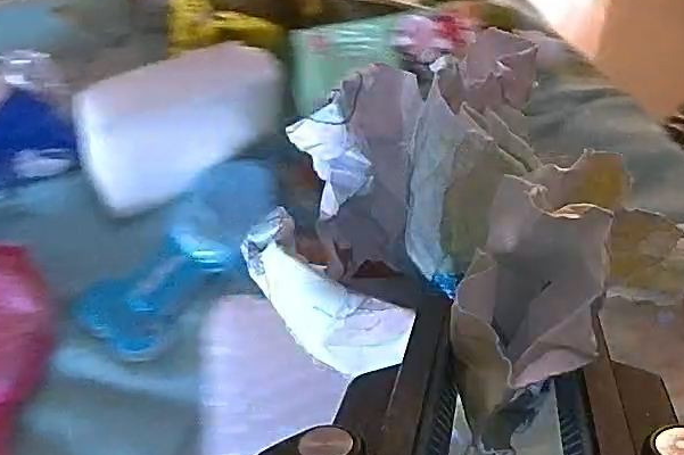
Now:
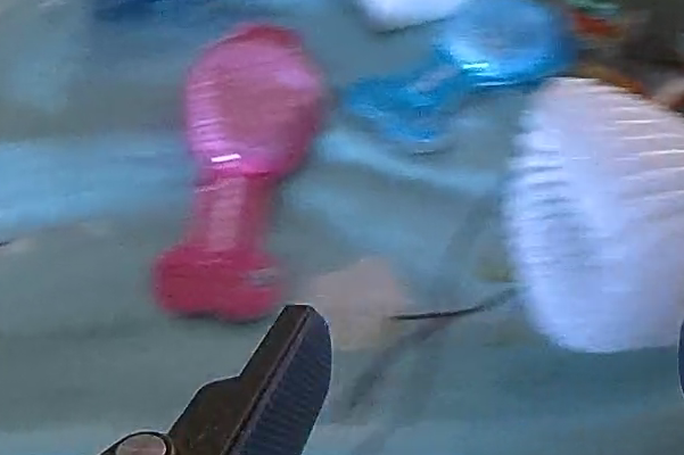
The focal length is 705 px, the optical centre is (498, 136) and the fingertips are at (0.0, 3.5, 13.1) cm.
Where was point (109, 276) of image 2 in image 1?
out of view
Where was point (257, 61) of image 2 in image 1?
out of view
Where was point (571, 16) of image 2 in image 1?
[293, 180]
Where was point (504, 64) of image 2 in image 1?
[224, 248]
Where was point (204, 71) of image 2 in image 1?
out of view
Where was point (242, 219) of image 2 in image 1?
out of view
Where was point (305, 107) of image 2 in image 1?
[31, 333]
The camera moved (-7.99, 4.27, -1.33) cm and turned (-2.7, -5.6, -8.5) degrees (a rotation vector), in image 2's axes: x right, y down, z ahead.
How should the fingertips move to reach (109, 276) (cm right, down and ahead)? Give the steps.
Same point in image 1: out of view, so can't triangulate
Estimated depth: about 16.9 cm
Right of the camera: about -10.6 cm
Down from the camera: about 3.8 cm
From the fingertips = (right, down, depth) - fingertips = (-10.6, 3.8, 16.9) - (0.0, 3.5, 13.1) = (-10.6, 0.3, 3.8) cm
Between the fingers? no
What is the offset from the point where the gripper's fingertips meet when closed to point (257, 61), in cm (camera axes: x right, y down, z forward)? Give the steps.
Same point in image 1: out of view, so can't triangulate
Estimated depth: about 22.0 cm
Right of the camera: about -7.8 cm
Down from the camera: about -2.4 cm
From the fingertips = (right, down, depth) - fingertips = (-7.8, -2.4, 22.0) - (0.0, 3.5, 13.1) = (-7.8, -5.9, 8.9) cm
Between the fingers? no
